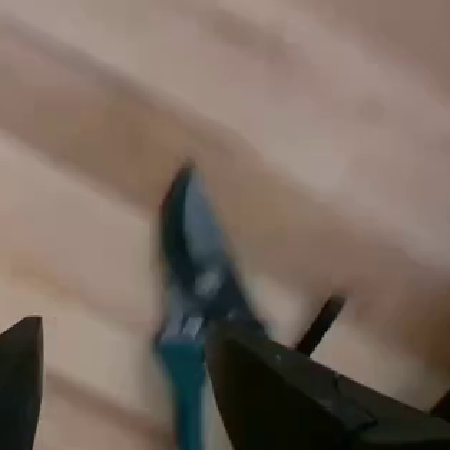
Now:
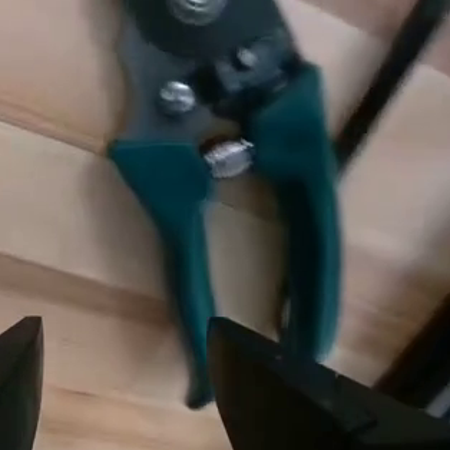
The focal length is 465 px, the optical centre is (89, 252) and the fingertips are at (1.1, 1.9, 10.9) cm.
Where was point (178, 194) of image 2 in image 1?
[189, 373]
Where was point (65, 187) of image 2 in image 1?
[124, 354]
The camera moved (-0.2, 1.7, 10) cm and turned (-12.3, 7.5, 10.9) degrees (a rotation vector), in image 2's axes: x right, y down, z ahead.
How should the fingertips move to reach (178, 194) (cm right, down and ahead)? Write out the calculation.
Match in image 1: (189, 373)
Lens distortion: small
Without the rotation = (189, 373) rotated by (12.3, -7.5, -10.9) degrees = (136, 255)
Disparity in y = 255 - 194 = 61 px
Pixels from centre = 255 - 252 = 3 px
Depth = (focal length * move down - pixels from centre * move ahead) / disparity = (465 * 1.7 - 3 * 10) / 61 = (790.5 - 30) / 61 = 760.5 / 61 = 12.5 cm
Right of the camera = (x - centre x) * depth / focal length = (178 - 89) * 12.5 / 465 = 2.4 cm
Down from the camera = (y - centre y) * depth / focal length = (194 - 252) * 12.5 / 465 = -1.6 cm
From the fingertips = (right, down, depth) - fingertips = (2.4, -1.6, 12.5) - (1.1, 1.9, 10.9) = (1.3, -3.5, 1.6) cm
Would the fingertips close on that exact spot? no
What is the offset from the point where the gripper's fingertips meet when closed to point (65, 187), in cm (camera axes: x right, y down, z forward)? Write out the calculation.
Match in image 1: (124, 354)
Lens distortion: small
Without the rotation = (124, 354) rotated by (12.3, -7.5, -10.9) degrees = (72, 250)
Disparity in y = 250 - 187 = 63 px
Pixels from centre = 250 - 252 = -2 px
Depth = (focal length * move down - pixels from centre * move ahead) / disparity = (465 * 1.7 - (-2) * 10) / 63 = (790.5 - (-20)) / 63 = 810.5 / 63 = 12.9 cm
Right of the camera = (x - centre x) * depth / focal length = (65 - 89) * 12.9 / 465 = -0.7 cm
Down from the camera = (y - centre y) * depth / focal length = (187 - 252) * 12.9 / 465 = -1.8 cm
From the fingertips = (right, down, depth) - fingertips = (-0.7, -1.8, 12.9) - (1.1, 1.9, 10.9) = (-1.8, -3.7, 2.0) cm
Would the fingertips close on that exact spot? no
